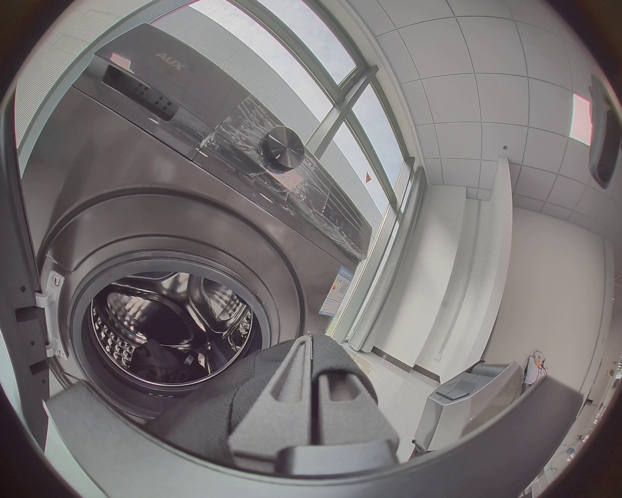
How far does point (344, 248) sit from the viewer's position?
33.9 centimetres

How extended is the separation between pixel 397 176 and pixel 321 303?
7.963ft

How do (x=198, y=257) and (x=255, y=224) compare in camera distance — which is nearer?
(x=198, y=257)

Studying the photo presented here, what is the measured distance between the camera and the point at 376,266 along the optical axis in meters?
1.990

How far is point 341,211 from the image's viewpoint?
0.310 metres

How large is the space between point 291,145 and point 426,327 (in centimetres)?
240.3

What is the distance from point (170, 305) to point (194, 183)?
41.8 centimetres

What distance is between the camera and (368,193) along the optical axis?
1.716 meters

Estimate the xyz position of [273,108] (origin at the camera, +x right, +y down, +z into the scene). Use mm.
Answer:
(-241, -918, 891)

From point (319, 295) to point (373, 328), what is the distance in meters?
2.059

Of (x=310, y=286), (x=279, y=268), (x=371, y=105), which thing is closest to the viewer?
(x=279, y=268)

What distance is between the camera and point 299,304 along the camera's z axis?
0.302 m

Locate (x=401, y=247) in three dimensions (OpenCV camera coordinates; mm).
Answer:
(1191, -16, 2047)

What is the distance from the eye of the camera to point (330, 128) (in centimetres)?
106.6

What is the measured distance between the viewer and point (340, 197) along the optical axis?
305 millimetres

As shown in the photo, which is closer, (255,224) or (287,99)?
(255,224)

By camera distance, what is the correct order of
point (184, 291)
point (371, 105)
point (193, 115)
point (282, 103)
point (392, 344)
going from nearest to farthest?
point (193, 115) < point (184, 291) < point (282, 103) < point (371, 105) < point (392, 344)

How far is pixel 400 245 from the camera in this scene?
205.7 centimetres

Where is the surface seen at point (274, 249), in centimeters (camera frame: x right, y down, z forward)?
(-5.2, 0.2, 24.3)

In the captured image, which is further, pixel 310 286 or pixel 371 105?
pixel 371 105

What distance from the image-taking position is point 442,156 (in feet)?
5.852

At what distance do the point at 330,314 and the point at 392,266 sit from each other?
1930 millimetres

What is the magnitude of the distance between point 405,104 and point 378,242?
1727 millimetres
